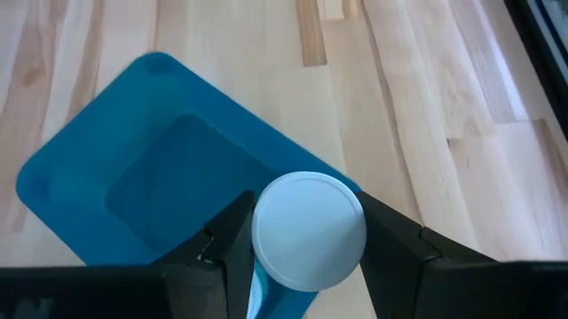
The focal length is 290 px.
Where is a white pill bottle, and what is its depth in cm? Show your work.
Location: (309, 232)
Edges: (308, 172), (308, 291)
Apparent size = 291 - 172 = 119 px
Real size: about 3.5 cm
Distance from the camera = focal length * real size / apparent size = 290 * 3.5 / 119 = 8.5 cm
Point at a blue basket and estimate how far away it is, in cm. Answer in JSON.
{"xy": [133, 177], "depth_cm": 24.0}
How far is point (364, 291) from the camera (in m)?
0.207
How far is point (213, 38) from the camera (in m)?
0.286
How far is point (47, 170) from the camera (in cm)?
18.5
